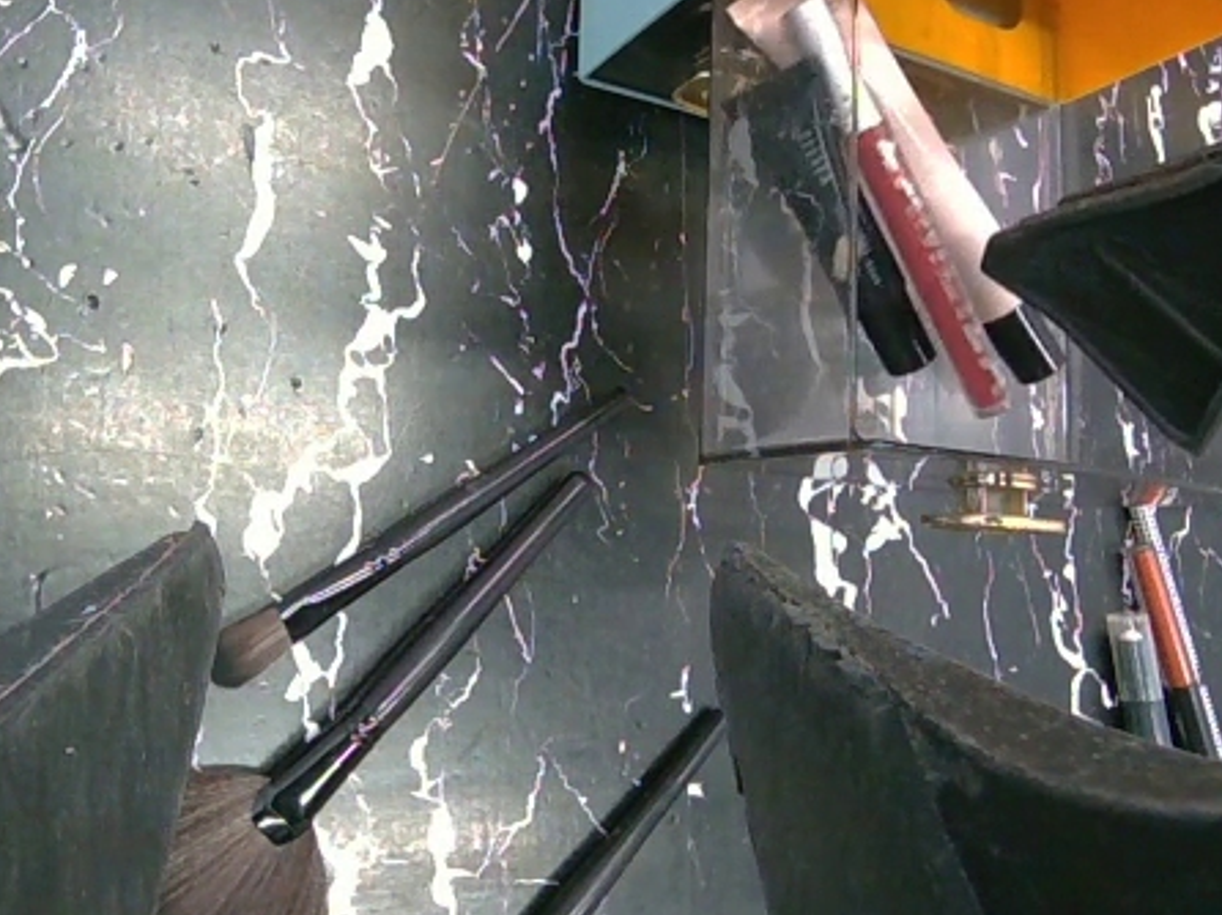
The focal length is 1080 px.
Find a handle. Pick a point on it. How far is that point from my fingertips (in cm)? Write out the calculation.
Where the fingertips would meet: pixel (457, 560), depth ≈ 14.9 cm
Handle: pixel (300, 787), depth ≈ 30.5 cm
Ahead = object depth - fingertip depth = 30.5 - 14.9 = 15.6 cm
Right of the fingertips ≈ -4.7 cm
Down from the fingertips ≈ 8.5 cm
Straight-line distance = sqrt(ahead^2 + right^2 + down^2) = sqrt(15.6^2 + (-4.7)^2 + 8.5^2) = 18.4 cm
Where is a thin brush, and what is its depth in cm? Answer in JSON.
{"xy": [261, 636], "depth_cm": 30.8}
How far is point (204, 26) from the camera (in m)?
0.334
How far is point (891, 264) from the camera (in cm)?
31.6
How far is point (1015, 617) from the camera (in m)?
0.453
